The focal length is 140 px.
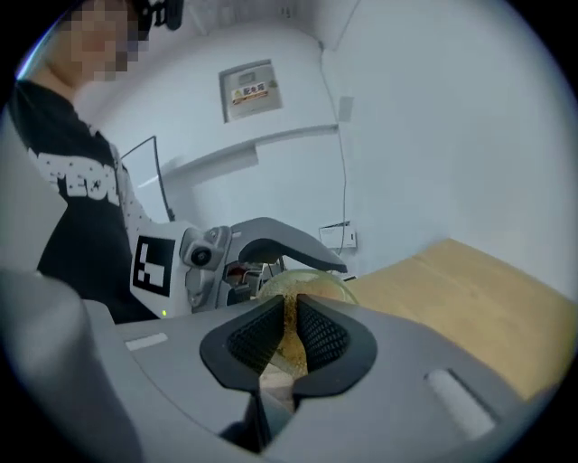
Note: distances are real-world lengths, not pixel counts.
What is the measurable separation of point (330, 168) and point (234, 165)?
2.606 ft

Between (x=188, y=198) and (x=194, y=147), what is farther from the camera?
(x=188, y=198)

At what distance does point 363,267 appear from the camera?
1117mm

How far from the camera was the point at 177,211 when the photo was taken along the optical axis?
43.86 inches

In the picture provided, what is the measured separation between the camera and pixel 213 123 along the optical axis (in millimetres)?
831

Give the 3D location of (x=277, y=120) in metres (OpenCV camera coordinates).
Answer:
(-0.100, -0.799, 0.852)

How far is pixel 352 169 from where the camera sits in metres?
0.971

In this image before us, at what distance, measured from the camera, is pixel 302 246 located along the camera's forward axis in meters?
0.113

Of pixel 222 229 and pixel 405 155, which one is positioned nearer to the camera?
pixel 222 229

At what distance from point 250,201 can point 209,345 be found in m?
1.157

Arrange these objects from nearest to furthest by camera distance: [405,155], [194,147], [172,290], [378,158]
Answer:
1. [172,290]
2. [405,155]
3. [378,158]
4. [194,147]

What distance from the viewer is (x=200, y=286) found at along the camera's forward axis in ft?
0.319

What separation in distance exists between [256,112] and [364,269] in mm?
1589

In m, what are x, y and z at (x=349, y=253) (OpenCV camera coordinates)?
(0.508, 0.219, 1.133)

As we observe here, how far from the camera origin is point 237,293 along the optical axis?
0.382 ft

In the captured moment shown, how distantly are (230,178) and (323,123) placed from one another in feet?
2.844

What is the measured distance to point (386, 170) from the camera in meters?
0.666

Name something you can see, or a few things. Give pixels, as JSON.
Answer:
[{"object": "thin yellowish strip", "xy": [290, 340]}]
